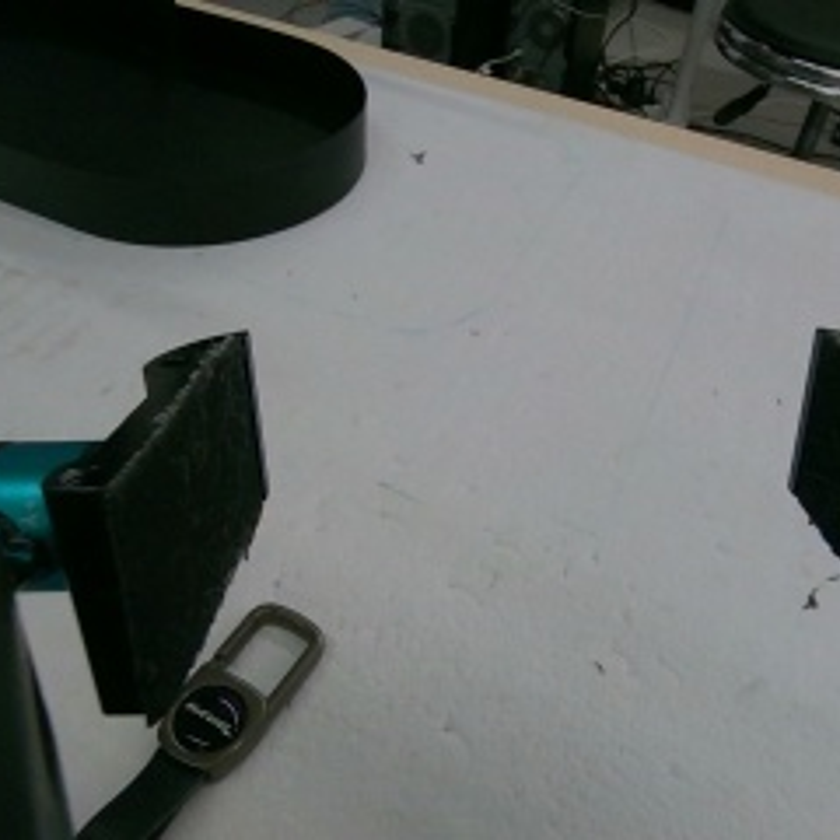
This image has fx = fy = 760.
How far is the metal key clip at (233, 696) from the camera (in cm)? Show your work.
Physical size: about 4.2 cm
Opposite edges: (184, 762), (297, 614)
Size in pixels = sqrt((297 - 184)^2 + (762 - 614)^2) = 186 px
Distance = focal length * physical size / size in pixels = 760 * 4.2 / 186 = 17.2 cm
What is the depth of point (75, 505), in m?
0.070
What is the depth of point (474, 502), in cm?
22.5
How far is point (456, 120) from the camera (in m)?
0.403
